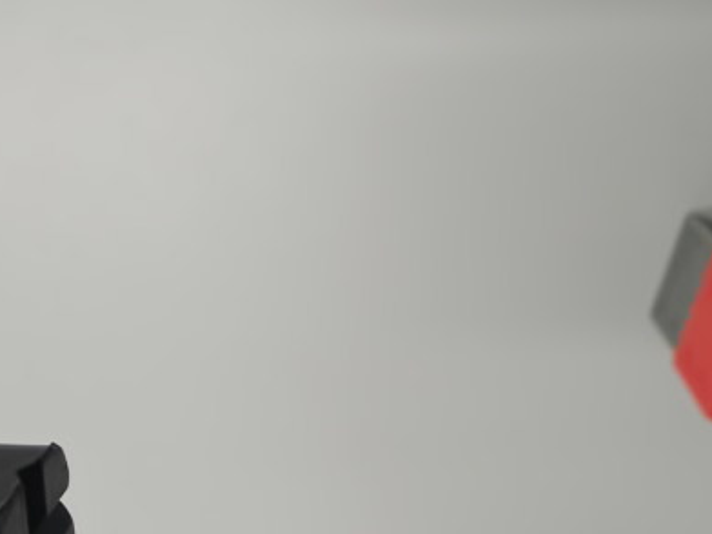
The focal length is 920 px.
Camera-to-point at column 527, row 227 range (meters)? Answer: 0.43 metres
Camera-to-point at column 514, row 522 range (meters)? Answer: 0.48 metres
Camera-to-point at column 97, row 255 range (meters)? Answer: 0.45 metres
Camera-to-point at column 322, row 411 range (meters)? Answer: 0.47 metres
